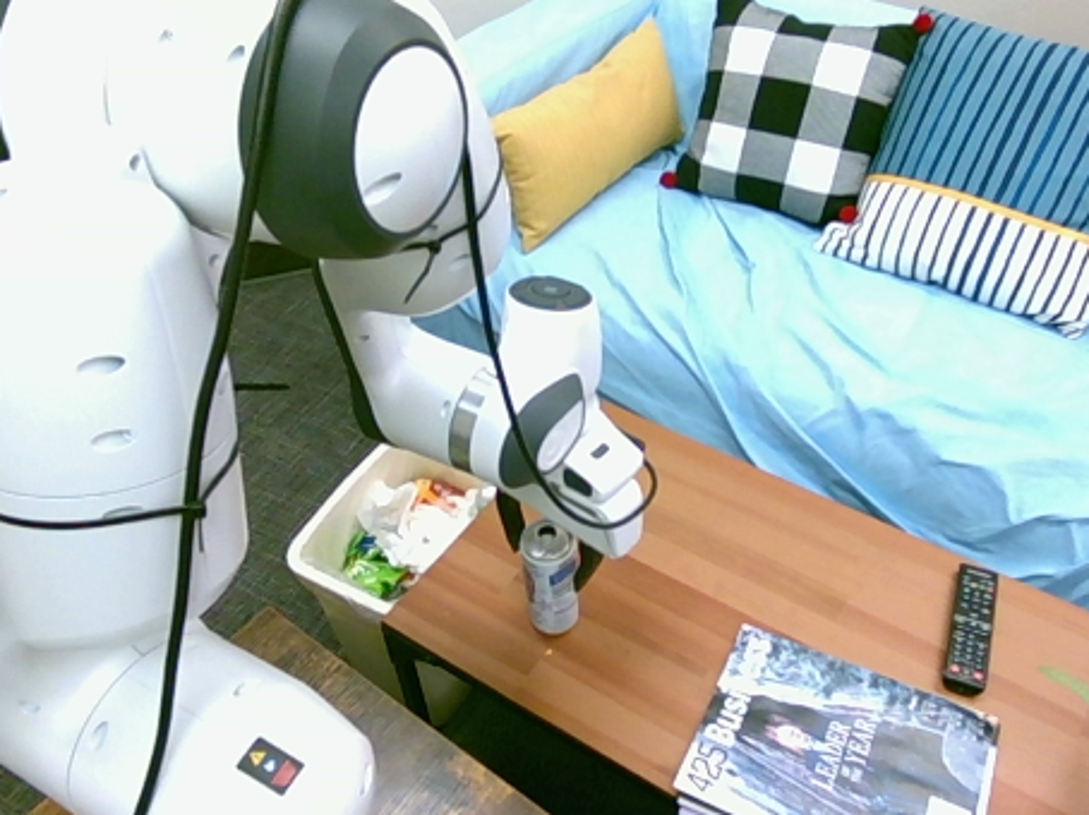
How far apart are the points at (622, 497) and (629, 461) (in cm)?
3.3
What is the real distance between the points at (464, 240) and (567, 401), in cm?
23.7
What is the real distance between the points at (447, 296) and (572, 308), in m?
0.211
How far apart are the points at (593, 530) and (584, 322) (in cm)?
21.8
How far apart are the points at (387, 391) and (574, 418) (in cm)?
14.9
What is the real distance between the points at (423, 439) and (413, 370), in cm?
5.5
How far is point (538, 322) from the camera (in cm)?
74.7
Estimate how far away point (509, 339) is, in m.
0.748
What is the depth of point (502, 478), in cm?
74.0
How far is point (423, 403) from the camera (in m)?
0.741
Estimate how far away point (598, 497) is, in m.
0.832
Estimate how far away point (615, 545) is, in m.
0.874
